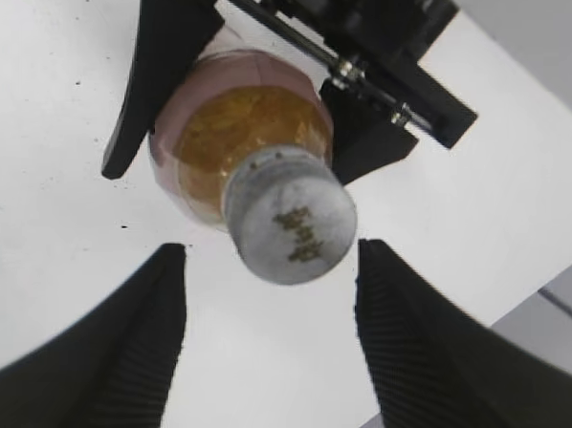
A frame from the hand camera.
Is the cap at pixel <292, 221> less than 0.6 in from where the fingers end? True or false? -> false
